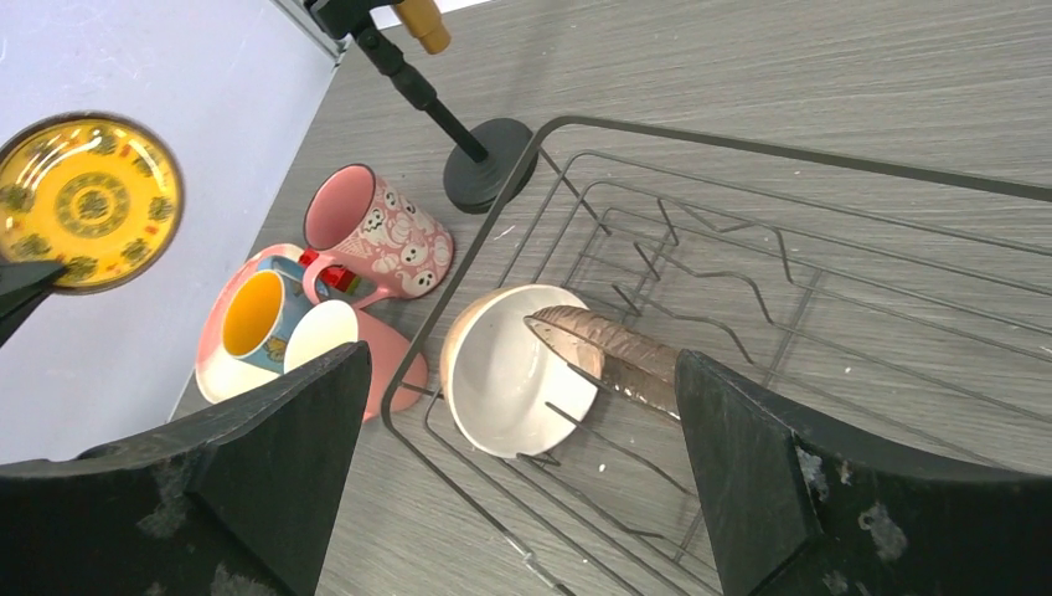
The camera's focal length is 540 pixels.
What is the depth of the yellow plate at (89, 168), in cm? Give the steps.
True span ≈ 14.5 cm
Edges: (91, 113), (91, 291)
Apparent span = 291 - 113 = 178 px
Distance = focal length * true span / apparent span = 540 * 14.5 / 178 = 44.0 cm
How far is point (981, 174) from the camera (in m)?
0.337
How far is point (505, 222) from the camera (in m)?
0.526
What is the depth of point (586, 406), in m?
0.379
